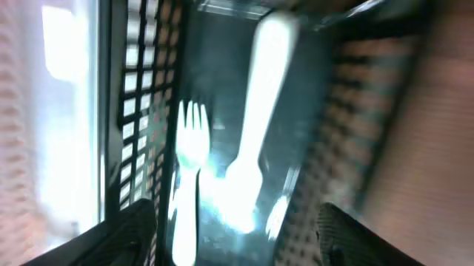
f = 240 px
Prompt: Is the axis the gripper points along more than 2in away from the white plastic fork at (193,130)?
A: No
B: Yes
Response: A: No

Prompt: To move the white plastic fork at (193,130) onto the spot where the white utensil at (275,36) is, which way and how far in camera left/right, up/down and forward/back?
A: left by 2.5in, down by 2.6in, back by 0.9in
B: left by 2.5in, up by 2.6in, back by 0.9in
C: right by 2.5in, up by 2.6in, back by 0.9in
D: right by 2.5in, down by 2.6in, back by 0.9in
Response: C: right by 2.5in, up by 2.6in, back by 0.9in

